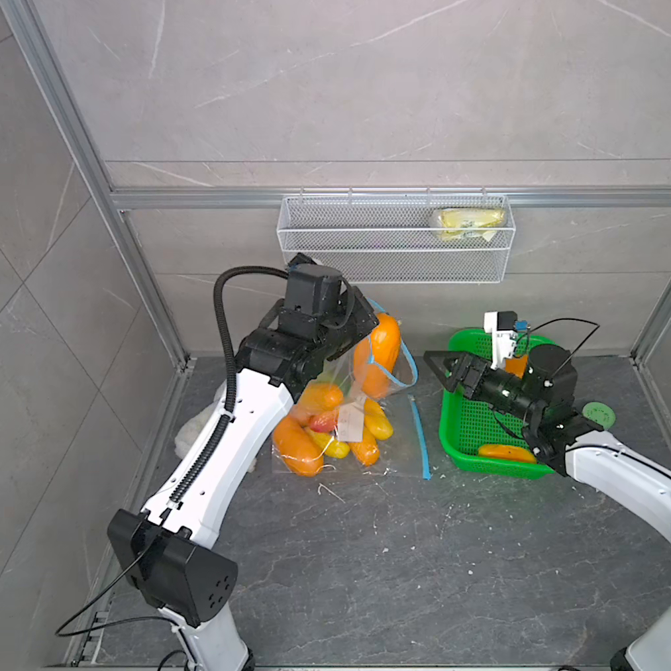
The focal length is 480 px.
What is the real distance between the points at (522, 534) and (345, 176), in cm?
76.4
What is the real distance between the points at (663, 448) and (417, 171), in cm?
78.6
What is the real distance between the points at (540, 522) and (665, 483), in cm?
44.8
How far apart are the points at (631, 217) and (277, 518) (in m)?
0.938
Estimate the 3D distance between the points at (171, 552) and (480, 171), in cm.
83.0
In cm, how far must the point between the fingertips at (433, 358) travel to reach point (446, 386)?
9.2
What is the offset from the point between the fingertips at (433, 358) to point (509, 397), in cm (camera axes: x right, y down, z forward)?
10.4, 6.5, -8.5
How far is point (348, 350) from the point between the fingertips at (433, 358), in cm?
16.8
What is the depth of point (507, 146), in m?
0.877
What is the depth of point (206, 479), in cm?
46.9
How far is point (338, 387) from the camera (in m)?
0.851
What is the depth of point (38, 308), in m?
0.775
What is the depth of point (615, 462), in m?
0.580
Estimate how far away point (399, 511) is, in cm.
95.7
